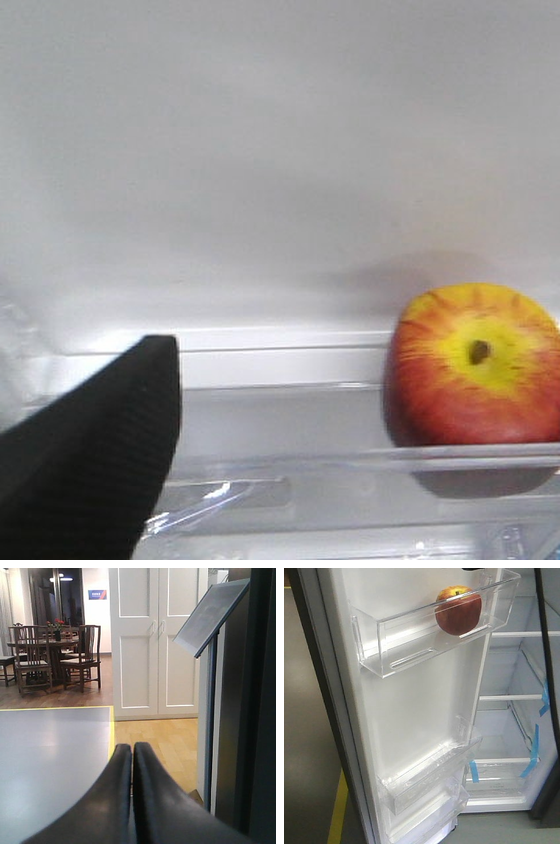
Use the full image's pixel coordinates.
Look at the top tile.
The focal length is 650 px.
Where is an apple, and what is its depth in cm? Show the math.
Pixel: (476, 369)
Endpoints: (476, 283), (481, 442)
Size in pixels = sqrt((481 - 476)^2 + (442 - 283)^2) = 159 px
Physical size: about 5.8 cm
Distance from the camera = focal length * physical size / size in pixels = 650 * 5.8 / 159 = 23.7 cm
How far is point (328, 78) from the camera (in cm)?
19.3
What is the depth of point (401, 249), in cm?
25.3
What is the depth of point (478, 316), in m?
0.232
